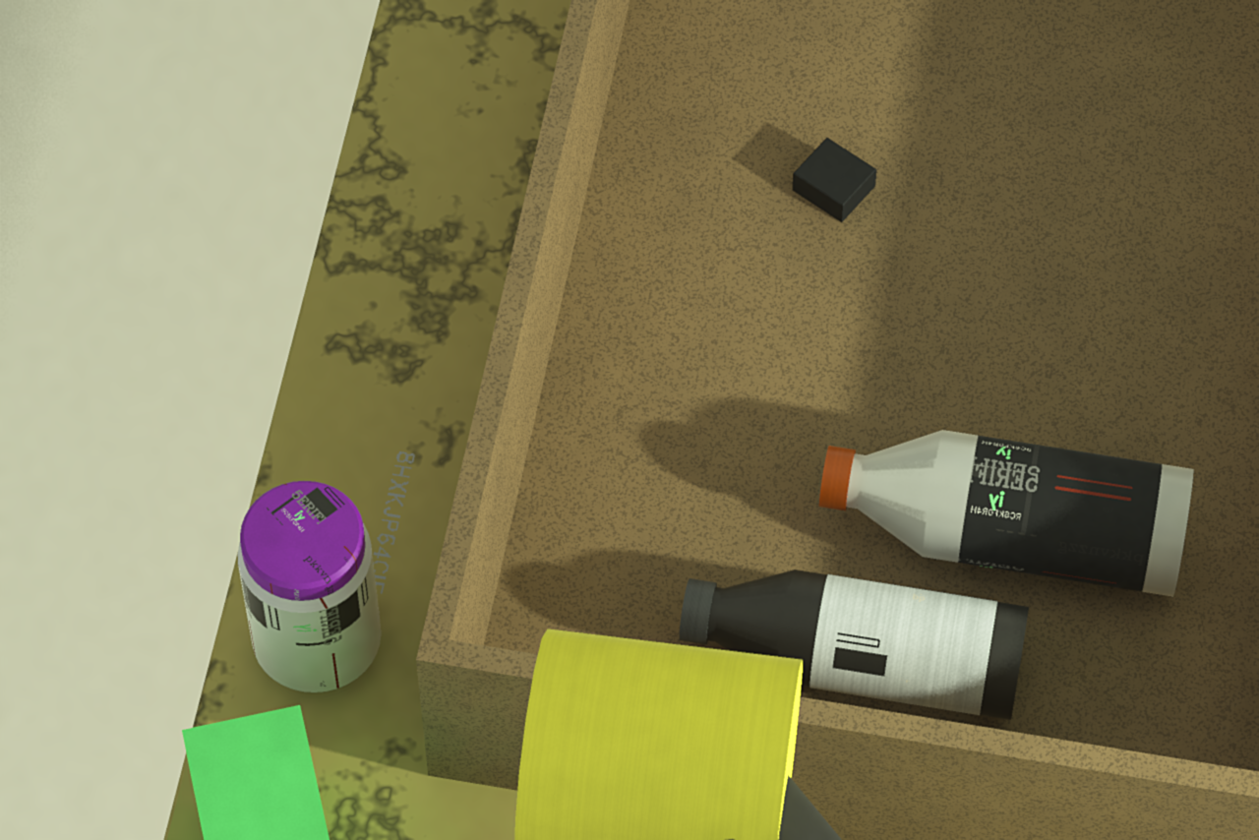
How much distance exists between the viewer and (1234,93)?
2.224 meters

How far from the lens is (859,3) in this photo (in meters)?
2.254

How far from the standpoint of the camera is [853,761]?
1.937 meters

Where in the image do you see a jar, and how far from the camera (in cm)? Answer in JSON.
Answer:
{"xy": [309, 586], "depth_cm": 196.4}

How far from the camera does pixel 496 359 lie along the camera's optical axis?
2.009 metres

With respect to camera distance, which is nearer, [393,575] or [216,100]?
[393,575]

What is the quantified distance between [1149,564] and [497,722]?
1.053ft

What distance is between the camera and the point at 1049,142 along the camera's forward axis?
221.0 cm

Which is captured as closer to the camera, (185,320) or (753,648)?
(753,648)

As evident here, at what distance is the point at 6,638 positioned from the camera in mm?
2819

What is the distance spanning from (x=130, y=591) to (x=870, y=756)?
1008 millimetres

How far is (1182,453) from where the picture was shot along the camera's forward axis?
2116 millimetres

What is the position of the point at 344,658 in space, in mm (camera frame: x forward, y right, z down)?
(2028, -134, 112)

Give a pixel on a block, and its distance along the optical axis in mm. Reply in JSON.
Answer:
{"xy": [834, 179], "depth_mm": 2179}

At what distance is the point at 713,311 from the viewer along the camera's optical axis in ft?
7.084

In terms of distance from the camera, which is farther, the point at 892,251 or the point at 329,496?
the point at 892,251

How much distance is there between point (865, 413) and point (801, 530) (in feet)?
0.242

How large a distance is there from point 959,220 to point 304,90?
95.0 cm

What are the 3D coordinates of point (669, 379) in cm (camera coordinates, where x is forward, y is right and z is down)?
(213.9, 2.0, -2.0)
